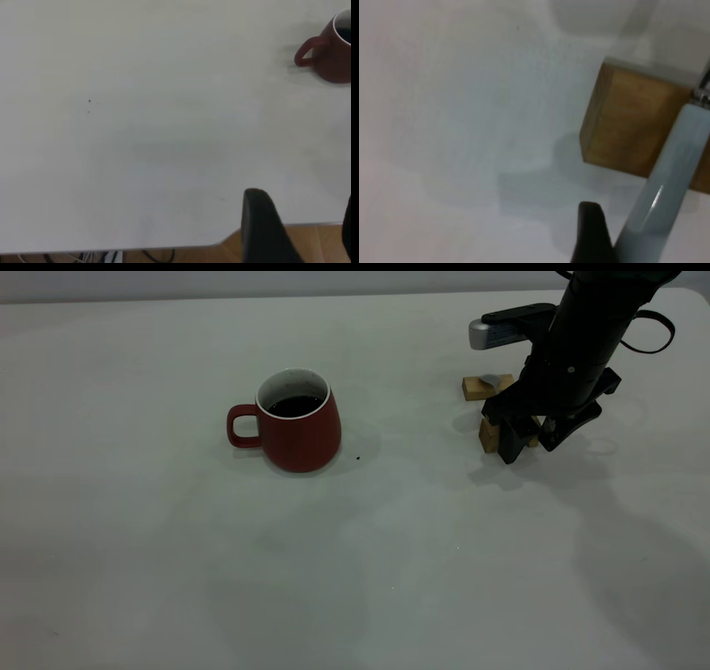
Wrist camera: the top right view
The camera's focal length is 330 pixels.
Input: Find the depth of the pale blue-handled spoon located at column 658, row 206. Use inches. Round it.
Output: 4 inches or so.
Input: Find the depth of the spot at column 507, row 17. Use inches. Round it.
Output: 5 inches or so.
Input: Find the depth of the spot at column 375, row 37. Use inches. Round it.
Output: 6 inches or so.
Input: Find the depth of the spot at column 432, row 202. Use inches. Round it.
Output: 6 inches or so.
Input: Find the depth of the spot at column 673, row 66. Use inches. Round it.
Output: 5 inches or so.
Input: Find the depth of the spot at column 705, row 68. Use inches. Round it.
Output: 5 inches or so.
